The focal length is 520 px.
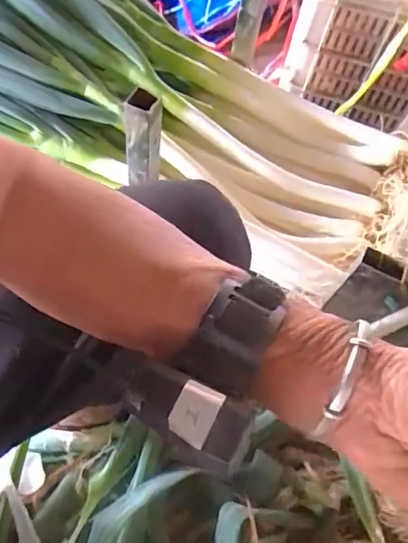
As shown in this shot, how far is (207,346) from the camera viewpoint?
0.898ft

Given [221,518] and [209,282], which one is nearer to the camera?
[209,282]

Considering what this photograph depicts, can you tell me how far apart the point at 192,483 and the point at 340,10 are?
26.69 inches

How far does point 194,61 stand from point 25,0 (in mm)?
213

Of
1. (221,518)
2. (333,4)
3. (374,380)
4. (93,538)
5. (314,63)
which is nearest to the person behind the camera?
(374,380)

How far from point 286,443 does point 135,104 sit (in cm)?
50.4

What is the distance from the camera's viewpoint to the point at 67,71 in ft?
1.859

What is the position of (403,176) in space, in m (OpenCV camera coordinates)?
(0.235, -0.115, 0.640)

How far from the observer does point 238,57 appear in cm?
70.4

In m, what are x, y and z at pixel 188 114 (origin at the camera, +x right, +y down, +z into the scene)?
(-0.019, -0.184, 0.601)

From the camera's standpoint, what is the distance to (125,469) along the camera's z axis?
63.0cm

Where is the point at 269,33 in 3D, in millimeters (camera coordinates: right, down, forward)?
(132, -488, 1057)

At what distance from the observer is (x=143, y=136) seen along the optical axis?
45.6 cm

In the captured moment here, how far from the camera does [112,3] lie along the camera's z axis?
62.8cm

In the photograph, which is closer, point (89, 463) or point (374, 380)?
point (374, 380)

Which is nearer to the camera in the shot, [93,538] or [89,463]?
[93,538]

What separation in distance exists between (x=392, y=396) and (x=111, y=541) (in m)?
0.381

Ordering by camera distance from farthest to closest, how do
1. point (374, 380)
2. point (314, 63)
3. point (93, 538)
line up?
1. point (314, 63)
2. point (93, 538)
3. point (374, 380)

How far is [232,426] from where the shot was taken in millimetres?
251

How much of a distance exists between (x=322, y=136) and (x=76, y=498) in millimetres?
529

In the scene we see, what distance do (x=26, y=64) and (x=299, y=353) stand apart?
470 millimetres

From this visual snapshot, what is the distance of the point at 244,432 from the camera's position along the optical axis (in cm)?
25.0

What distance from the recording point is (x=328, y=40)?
2.685ft
